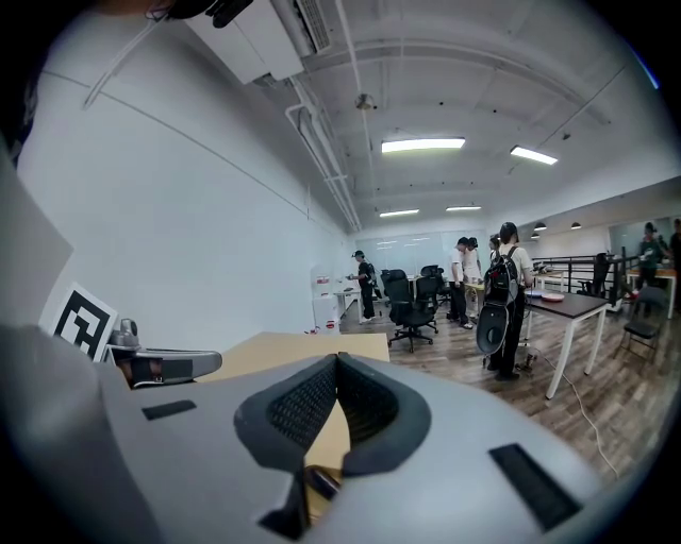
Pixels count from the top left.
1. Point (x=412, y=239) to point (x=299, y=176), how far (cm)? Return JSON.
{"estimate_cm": 352.3}
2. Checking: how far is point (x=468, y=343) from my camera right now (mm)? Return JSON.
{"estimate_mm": 1697}
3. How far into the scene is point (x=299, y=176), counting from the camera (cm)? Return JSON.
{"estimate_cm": 199.7}
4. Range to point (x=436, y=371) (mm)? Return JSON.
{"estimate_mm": 1353}
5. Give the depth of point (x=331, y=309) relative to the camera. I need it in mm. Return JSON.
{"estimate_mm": 2166}
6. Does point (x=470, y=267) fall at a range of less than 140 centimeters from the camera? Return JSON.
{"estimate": false}
